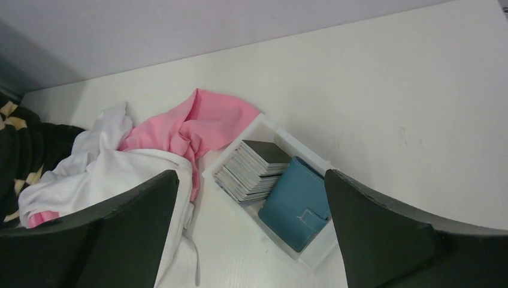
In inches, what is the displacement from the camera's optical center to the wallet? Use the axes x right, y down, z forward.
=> 2.1, 3.4, 13.1
